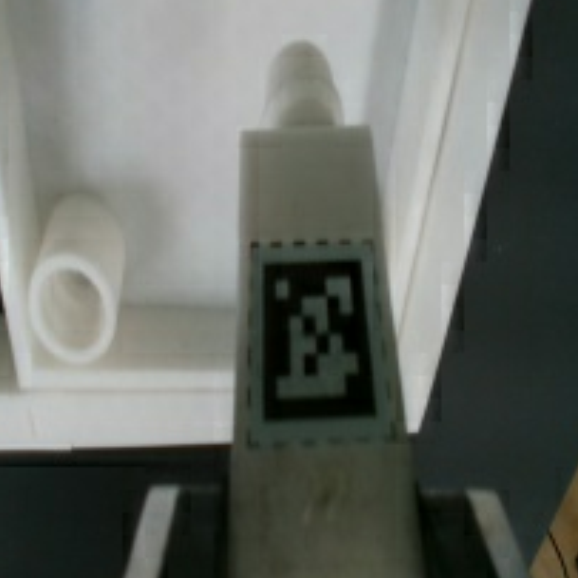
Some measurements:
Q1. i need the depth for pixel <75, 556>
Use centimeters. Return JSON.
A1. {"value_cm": 28.8}

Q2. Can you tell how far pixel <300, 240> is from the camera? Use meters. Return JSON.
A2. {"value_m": 0.088}

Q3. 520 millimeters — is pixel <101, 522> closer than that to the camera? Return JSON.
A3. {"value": true}

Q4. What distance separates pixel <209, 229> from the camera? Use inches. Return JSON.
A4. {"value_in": 8.2}

